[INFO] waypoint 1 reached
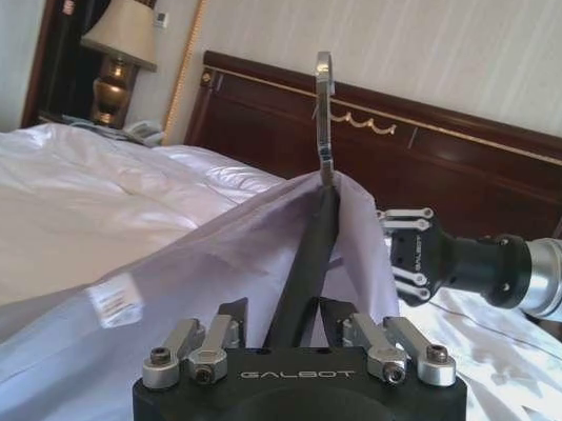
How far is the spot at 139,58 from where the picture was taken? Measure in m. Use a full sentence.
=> The distance between the lens and the spot at 139,58 is 2.33 meters.
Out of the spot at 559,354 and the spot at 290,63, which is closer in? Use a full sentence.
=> Looking at the spot at 559,354 and the spot at 290,63, what sits nearer the lens is the spot at 559,354.
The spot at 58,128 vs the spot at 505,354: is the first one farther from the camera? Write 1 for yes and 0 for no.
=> 1
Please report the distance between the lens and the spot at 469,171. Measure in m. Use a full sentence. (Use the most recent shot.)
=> From the lens, the spot at 469,171 is about 1.72 meters away.
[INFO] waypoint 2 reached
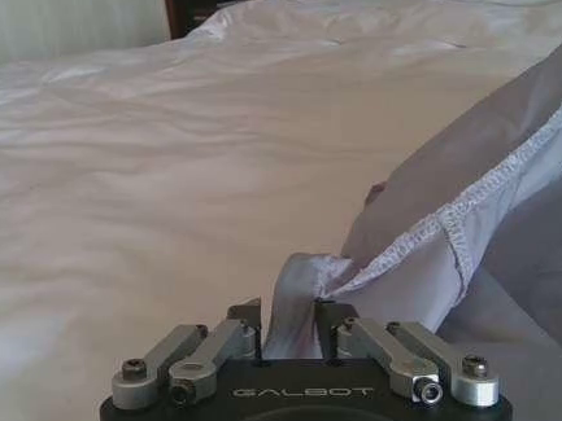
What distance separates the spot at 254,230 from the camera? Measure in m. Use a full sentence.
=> The spot at 254,230 lies at roughly 0.39 meters from the camera.
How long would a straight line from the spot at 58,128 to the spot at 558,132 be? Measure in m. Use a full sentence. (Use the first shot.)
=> A straight line from the spot at 58,128 to the spot at 558,132 would be 1.89 meters long.
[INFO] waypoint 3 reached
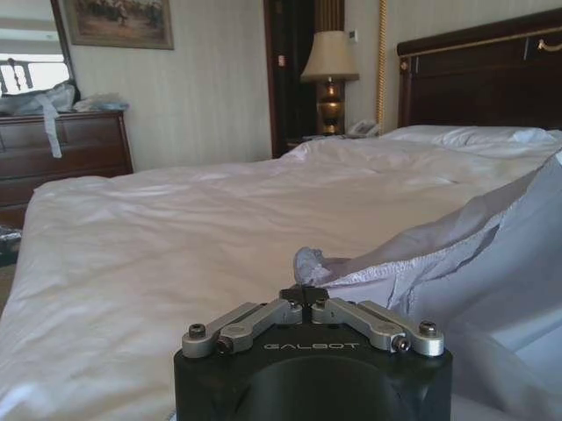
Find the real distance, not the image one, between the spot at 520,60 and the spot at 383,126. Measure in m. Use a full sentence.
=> The direct distance between the spot at 520,60 and the spot at 383,126 works out to 0.95 meters.
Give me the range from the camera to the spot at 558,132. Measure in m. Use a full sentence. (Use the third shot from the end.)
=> The camera sees the spot at 558,132 at a depth of 1.62 meters.
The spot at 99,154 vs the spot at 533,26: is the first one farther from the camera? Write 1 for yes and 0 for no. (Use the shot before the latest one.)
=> 0
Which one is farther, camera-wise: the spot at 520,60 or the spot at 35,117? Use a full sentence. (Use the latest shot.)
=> When the spot at 520,60 and the spot at 35,117 are compared by camera distance, the farther is the spot at 35,117.
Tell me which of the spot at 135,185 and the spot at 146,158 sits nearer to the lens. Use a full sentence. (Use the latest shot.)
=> In the comparison between the spot at 135,185 and the spot at 146,158, the closer to the camera is the spot at 135,185.
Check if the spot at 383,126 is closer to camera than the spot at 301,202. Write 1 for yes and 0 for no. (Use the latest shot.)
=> 0
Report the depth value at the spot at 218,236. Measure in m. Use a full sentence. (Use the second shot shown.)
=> From the lens, the spot at 218,236 is about 0.39 meters away.
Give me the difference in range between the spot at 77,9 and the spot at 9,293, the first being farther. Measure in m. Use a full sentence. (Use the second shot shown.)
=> Relative to the camera, the spot at 77,9 is deeper than the spot at 9,293 by 2.82 meters.
